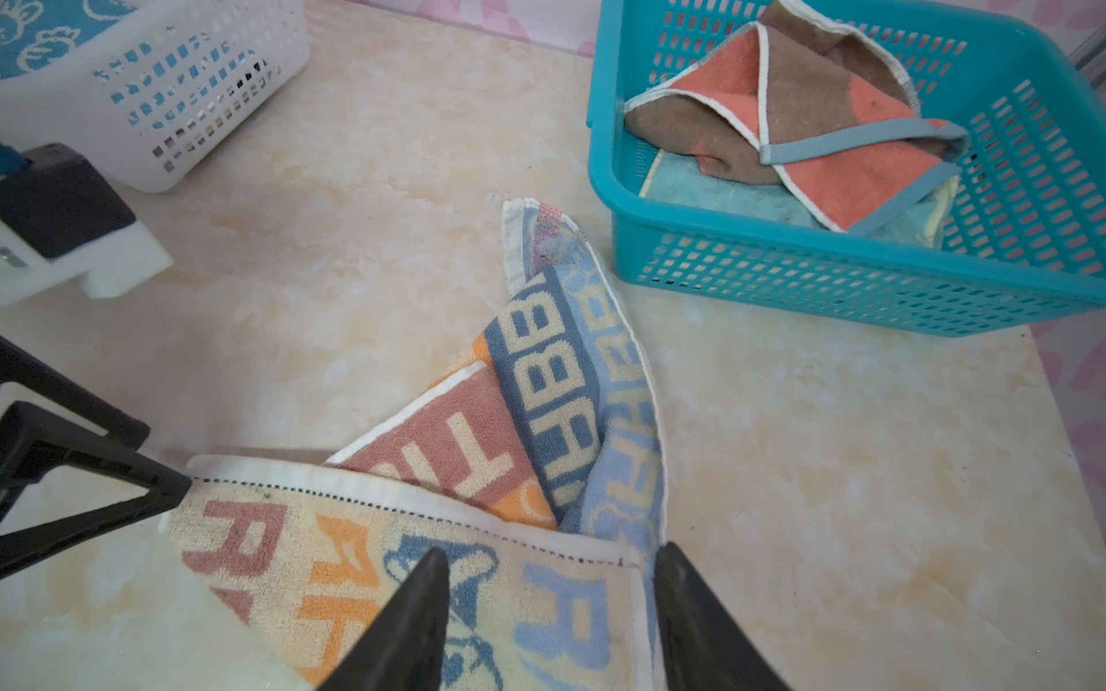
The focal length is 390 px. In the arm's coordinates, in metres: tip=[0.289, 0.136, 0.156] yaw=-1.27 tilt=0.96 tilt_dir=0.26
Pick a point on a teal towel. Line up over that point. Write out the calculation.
Teal towel: pixel (706, 192)
Going straight down, the gripper lands at: (530, 567)
Error right in the image ≈ 0.147 m
Error up in the image ≈ 0.267 m
Image right, in the arm's axes = (cos(yaw), sin(yaw)) = (cos(-1.27), sin(-1.27)) = (0.296, -0.955)
Image up, in the arm's axes = (-sin(yaw), cos(yaw)) = (0.955, 0.296)
Move = error right · image right + error up · image up = 0.147 · (0.296, -0.955) + 0.267 · (0.955, 0.296) = (0.298, -0.061) m
Goal = tip + move = (0.289, 0.136) + (0.298, -0.061) = (0.587, 0.075) m
Distance to move = √(0.298² + (-0.061)²) = 0.304 m
Lined up to begin with (within 0.02 m)? 0.304 ≥ 0.02, so no
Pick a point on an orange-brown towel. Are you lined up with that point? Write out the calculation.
Orange-brown towel: pixel (825, 101)
Going straight down, the gripper lands at: (530, 567)
Error right in the image ≈ 0.226 m
Error up in the image ≈ 0.304 m
Image right, in the arm's axes = (cos(yaw), sin(yaw)) = (cos(-1.27), sin(-1.27)) = (0.296, -0.955)
Image up, in the arm's axes = (-sin(yaw), cos(yaw)) = (0.955, 0.296)
Move = error right · image right + error up · image up = 0.226 · (0.296, -0.955) + 0.304 · (0.955, 0.296) = (0.357, -0.126) m
Goal = tip + move = (0.289, 0.136) + (0.357, -0.126) = (0.646, 0.010) m
Distance to move = √(0.357² + (-0.126)²) = 0.379 m
Lined up (within 0.02 m)? 0.379 ≥ 0.02, so no
